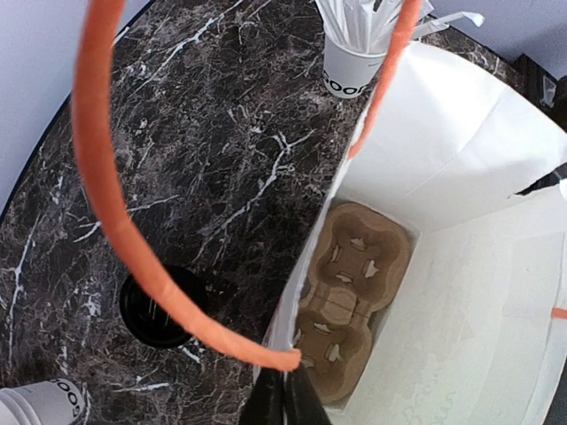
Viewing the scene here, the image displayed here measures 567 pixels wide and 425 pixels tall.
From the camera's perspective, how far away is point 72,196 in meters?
0.373

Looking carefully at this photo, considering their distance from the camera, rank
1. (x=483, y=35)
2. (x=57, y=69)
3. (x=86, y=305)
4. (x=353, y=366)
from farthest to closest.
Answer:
(x=483, y=35) > (x=57, y=69) > (x=86, y=305) > (x=353, y=366)

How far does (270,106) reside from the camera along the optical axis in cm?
39.8

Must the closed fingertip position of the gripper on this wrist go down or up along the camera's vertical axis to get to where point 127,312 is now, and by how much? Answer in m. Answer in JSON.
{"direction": "down", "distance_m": 0.051}

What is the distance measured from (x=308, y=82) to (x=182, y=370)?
420mm

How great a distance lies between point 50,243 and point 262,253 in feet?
1.035

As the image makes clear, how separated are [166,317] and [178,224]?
0.118 meters

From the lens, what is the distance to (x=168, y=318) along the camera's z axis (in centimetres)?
29.8

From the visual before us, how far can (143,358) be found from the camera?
330 mm

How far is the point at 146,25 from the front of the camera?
0.438m

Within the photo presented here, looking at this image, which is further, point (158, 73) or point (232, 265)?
point (158, 73)

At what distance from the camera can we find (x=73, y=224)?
365 millimetres

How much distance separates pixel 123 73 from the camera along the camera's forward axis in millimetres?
416

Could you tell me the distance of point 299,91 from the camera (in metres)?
0.403

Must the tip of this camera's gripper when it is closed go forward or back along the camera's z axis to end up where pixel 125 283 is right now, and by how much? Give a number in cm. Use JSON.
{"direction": "forward", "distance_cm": 19.2}

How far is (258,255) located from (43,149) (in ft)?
1.291

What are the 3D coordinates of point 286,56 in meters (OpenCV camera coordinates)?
(0.016, -0.237, 0.417)

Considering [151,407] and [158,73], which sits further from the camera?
[158,73]

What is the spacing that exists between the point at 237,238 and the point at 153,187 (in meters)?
0.132

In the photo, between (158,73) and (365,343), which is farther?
(158,73)

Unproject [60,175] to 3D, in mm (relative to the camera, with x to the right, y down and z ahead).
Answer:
(-328, -58, 380)

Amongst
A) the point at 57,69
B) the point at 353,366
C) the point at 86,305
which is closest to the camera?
the point at 353,366

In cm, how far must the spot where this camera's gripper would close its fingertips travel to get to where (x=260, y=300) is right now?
25.9

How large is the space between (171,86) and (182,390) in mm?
419

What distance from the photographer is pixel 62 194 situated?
37.4 centimetres

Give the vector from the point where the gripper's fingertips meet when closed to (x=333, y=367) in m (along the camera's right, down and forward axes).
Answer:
(0.062, 0.119, 0.218)

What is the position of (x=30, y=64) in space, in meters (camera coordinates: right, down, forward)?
(-0.377, -0.229, 0.320)
